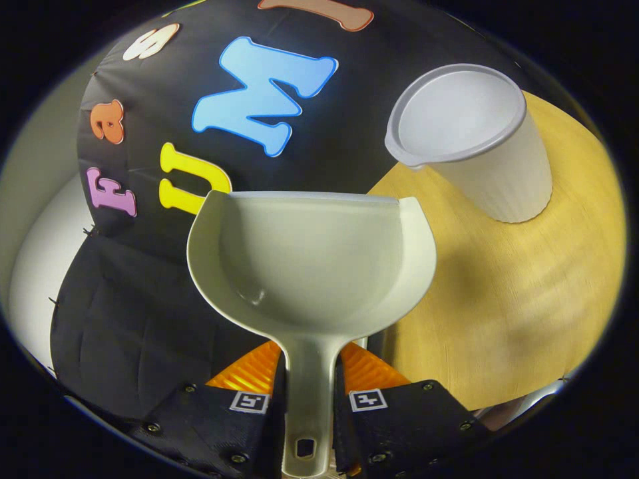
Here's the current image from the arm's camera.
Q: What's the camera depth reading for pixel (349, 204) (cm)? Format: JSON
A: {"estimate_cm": 18.0}
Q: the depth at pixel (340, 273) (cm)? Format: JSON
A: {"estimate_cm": 16.2}
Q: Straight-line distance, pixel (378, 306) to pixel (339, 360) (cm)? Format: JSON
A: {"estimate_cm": 6.6}
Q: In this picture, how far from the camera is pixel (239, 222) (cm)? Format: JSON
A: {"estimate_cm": 17.5}
